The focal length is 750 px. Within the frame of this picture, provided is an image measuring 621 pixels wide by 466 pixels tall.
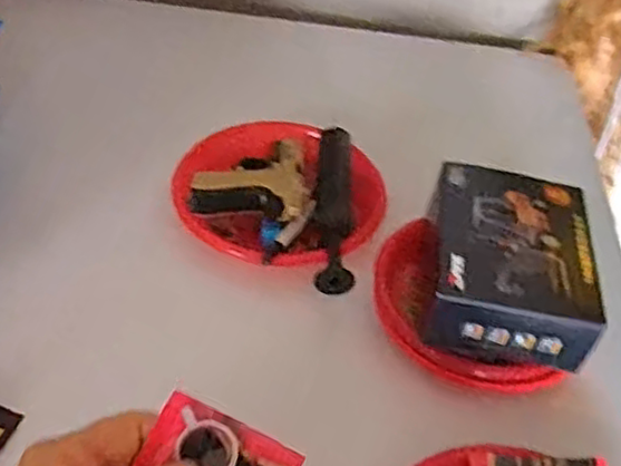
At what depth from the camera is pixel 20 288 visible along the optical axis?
55.3 centimetres

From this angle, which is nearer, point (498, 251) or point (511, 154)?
point (498, 251)

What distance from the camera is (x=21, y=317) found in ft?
1.762

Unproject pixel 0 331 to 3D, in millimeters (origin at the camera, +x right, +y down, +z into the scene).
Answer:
(-216, 69, 520)

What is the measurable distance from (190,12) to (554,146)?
0.434 m

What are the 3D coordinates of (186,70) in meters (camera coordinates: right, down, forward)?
(-0.135, -0.177, 0.816)

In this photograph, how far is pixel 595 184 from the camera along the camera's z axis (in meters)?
0.653

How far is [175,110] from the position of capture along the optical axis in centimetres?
79.0

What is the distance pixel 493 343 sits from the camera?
46.4cm

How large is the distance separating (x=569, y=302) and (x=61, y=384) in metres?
0.324

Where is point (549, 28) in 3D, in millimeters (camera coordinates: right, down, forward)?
(261, -224, 824)

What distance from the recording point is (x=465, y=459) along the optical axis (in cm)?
43.1

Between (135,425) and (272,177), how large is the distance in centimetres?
26.8

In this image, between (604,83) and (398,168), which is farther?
(604,83)

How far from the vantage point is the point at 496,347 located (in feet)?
1.530

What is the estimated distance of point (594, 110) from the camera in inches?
31.79

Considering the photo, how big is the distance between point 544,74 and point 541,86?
0.029 m

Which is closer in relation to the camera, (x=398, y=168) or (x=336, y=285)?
(x=336, y=285)

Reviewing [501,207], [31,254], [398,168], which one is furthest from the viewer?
[398,168]

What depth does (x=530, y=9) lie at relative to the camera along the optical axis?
2.706 feet

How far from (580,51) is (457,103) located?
0.158 meters

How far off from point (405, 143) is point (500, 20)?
0.259 meters

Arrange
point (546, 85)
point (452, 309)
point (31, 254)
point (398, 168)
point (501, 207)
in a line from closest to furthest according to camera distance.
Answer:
point (452, 309)
point (501, 207)
point (31, 254)
point (398, 168)
point (546, 85)
